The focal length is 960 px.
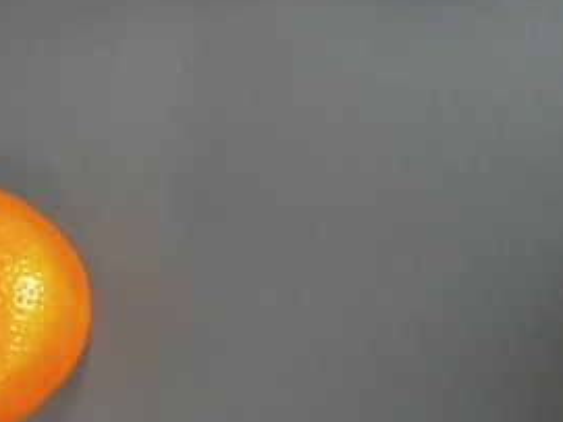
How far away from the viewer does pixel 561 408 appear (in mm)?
284

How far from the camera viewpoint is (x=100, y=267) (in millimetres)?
302

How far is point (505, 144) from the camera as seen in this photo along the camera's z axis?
11.89 inches

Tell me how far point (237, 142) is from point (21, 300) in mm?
91

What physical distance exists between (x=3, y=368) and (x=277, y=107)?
0.394 ft

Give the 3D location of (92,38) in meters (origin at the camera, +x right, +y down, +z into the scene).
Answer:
(-0.062, -0.057, 0.318)

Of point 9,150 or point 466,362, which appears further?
point 9,150

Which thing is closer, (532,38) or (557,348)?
(557,348)

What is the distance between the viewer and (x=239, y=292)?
0.297 metres

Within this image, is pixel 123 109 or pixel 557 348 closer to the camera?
pixel 557 348

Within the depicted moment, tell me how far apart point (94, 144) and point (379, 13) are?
0.101m

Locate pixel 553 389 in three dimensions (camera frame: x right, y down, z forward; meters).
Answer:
(0.081, 0.053, 0.285)

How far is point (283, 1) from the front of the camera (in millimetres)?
317

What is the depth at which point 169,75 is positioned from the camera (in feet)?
1.030

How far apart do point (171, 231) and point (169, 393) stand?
0.166 ft

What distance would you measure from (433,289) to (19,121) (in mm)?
144

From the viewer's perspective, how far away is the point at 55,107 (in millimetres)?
314

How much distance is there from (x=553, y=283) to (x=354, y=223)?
0.206ft

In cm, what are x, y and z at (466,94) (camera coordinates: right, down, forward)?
(5.8, -3.7, 30.6)

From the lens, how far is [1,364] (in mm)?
247

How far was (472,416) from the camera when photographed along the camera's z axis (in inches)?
11.22
